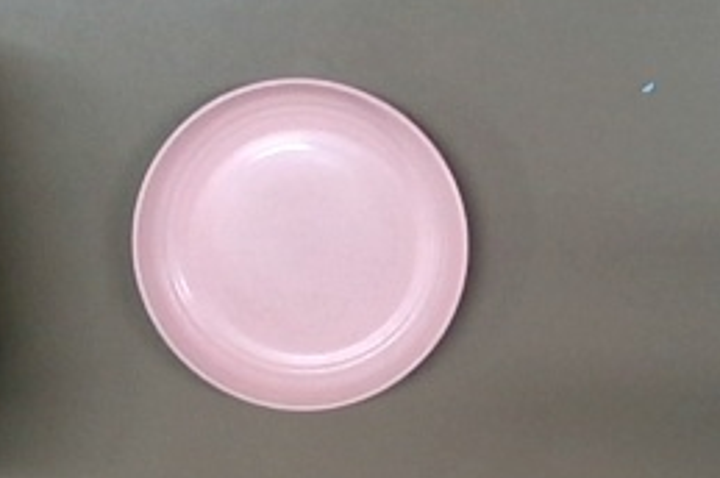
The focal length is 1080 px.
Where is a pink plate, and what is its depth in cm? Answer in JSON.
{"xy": [304, 245], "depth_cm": 65.8}
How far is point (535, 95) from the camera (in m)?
0.637
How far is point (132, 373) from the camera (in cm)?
68.3
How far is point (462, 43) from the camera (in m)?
0.632
